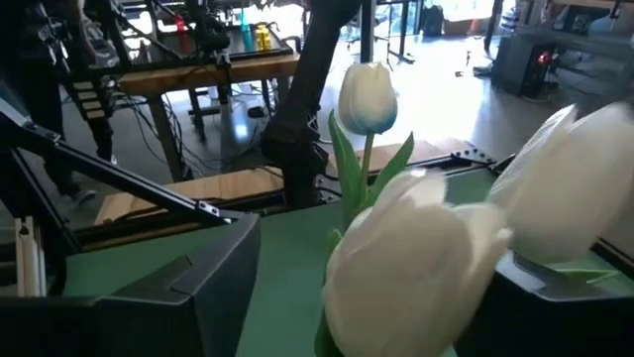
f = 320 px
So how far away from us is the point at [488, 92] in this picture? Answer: The z-distance from the camera to the point at [488, 92] is 3.22 metres.
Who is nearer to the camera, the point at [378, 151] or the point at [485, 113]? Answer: The nearer to the camera, of the point at [378, 151] and the point at [485, 113], is the point at [378, 151].
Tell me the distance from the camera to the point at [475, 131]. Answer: The point at [475, 131] is at a depth of 2.57 metres.
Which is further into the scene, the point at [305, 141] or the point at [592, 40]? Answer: Between the point at [305, 141] and the point at [592, 40], the greater distance from the camera belongs to the point at [592, 40].
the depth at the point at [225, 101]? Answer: The point at [225, 101] sits 2.78 metres from the camera.
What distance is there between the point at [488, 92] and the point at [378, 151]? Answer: The distance separating the point at [488, 92] and the point at [378, 151] is roughly 3.08 metres.
